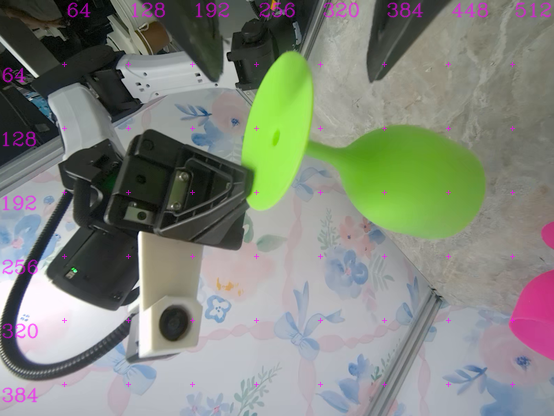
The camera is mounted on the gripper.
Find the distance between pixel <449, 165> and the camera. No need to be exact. ~148 mm
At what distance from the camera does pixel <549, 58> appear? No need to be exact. ~227 mm
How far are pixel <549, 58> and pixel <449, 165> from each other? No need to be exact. ~235 mm
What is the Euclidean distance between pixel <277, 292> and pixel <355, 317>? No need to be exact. ~251 mm
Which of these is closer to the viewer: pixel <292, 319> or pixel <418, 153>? Pixel <418, 153>
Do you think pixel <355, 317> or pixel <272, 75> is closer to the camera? Pixel <272, 75>
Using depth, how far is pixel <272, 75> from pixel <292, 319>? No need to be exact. ~623 mm
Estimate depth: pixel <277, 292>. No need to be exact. ~644 mm
